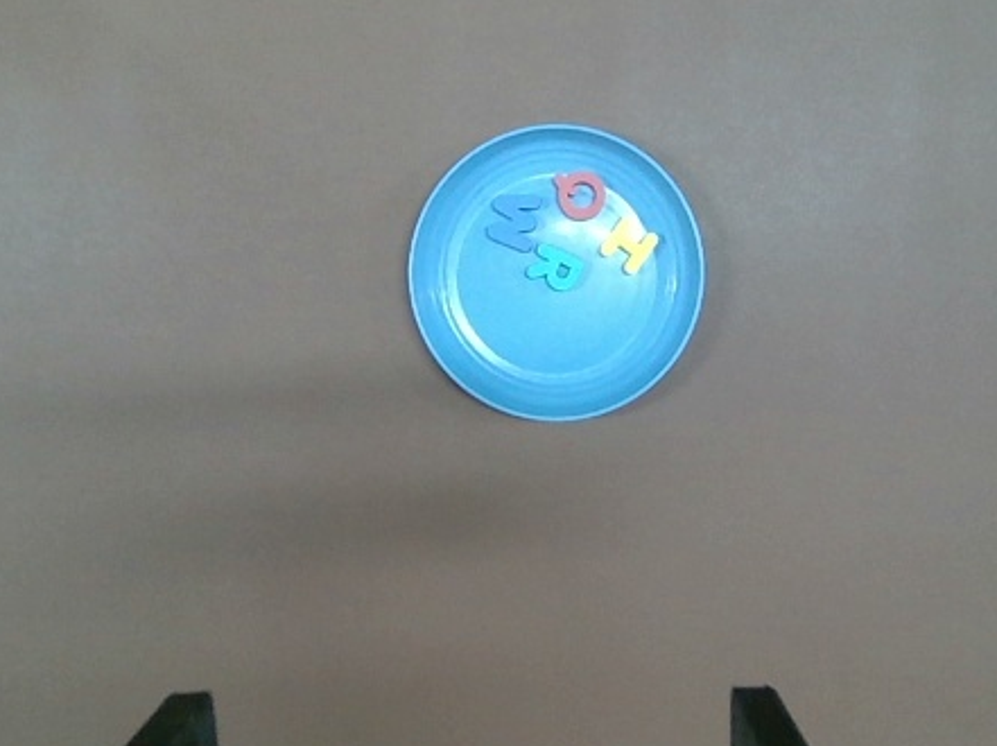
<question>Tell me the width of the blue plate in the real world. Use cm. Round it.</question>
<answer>20</answer>
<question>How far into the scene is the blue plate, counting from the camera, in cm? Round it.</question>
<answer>60</answer>
